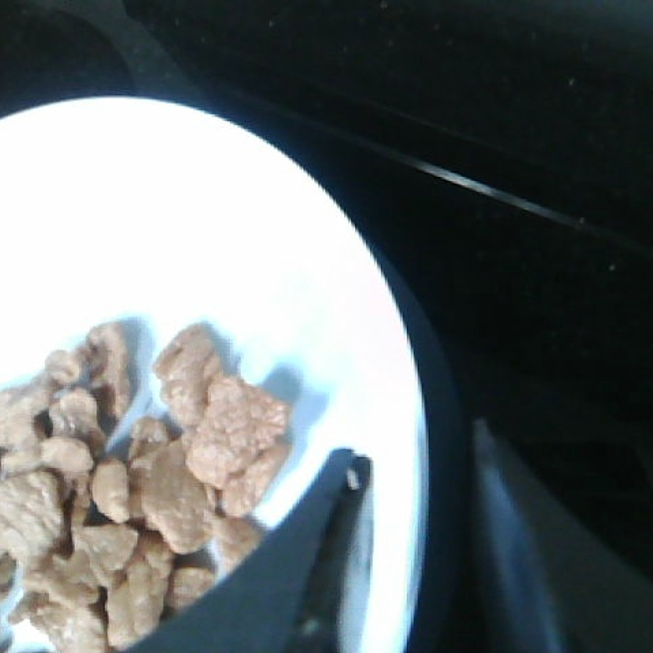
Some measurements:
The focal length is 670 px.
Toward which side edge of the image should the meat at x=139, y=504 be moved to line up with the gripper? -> right
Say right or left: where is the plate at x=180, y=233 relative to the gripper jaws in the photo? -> left
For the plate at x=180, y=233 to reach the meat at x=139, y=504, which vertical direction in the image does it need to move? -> down
